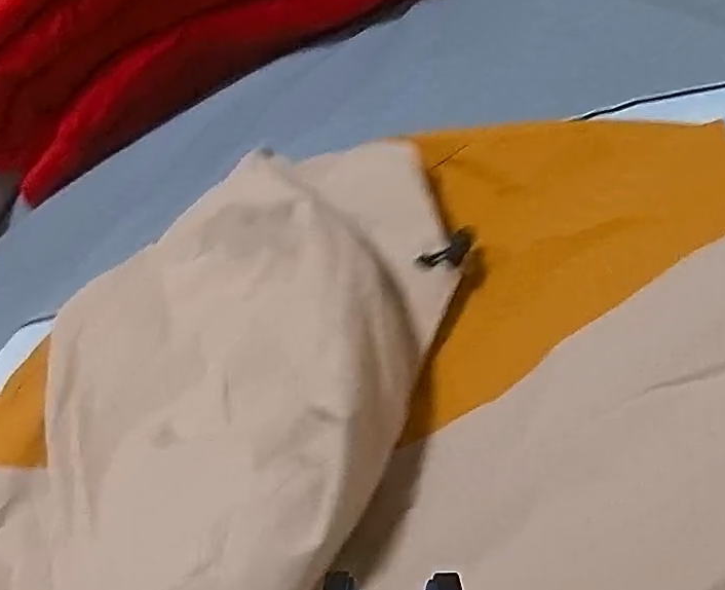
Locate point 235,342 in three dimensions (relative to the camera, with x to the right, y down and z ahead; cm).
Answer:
(-6.5, 2.4, 32.3)

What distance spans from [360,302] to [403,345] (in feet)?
0.10

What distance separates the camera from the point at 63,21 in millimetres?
550

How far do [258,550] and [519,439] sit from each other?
0.12m

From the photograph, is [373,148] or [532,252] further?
[373,148]

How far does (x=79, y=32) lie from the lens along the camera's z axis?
56.6 cm

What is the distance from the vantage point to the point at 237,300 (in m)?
0.34

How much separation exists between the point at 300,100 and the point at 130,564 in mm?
423

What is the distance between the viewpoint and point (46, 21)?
1.793 ft

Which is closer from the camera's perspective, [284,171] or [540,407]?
[540,407]

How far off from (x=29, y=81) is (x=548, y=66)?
52.8cm

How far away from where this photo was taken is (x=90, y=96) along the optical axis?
636 mm

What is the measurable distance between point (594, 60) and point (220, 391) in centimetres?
33.8

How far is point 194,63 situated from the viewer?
629 mm

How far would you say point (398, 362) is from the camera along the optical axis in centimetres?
27.7

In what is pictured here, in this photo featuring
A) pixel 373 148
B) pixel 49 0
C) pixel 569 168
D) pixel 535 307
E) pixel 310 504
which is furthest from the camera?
pixel 49 0

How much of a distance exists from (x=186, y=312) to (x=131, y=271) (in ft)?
0.24

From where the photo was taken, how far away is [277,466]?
25.7cm

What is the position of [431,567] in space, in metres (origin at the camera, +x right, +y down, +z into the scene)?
(0.028, 0.108, 0.235)

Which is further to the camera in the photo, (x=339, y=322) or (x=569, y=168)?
(x=569, y=168)

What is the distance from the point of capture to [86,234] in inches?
23.55

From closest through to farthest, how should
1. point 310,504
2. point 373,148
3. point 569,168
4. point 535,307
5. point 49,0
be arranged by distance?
point 310,504 < point 535,307 < point 569,168 < point 373,148 < point 49,0

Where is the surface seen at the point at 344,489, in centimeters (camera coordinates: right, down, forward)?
(-0.7, 7.5, 23.8)
